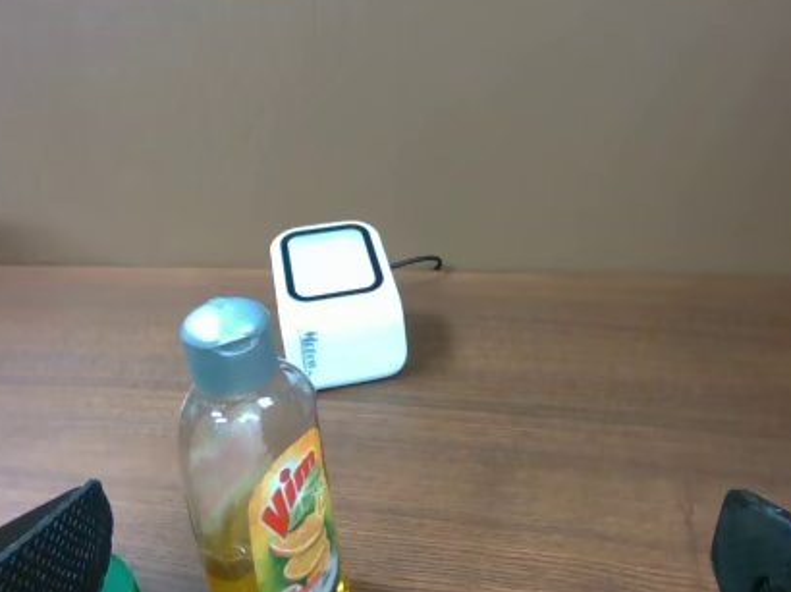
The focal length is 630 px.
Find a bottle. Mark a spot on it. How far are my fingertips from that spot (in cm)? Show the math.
Where the fingertips would meet: pixel (411, 519), depth ≈ 9.5 cm
Bottle: pixel (249, 427), depth ≈ 22.8 cm
Forward = object depth − fingertip depth = 22.8 − 9.5 = 13.3 cm
Right of the fingertips ≈ -5.9 cm
Down from the fingertips ≈ 1.5 cm
Distance = √(forward² + right² + down²) = √(13.3² + (-5.9)² + 1.5²) = 14.6 cm
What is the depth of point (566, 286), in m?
0.592
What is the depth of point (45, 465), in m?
0.407
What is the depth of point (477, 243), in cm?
62.8
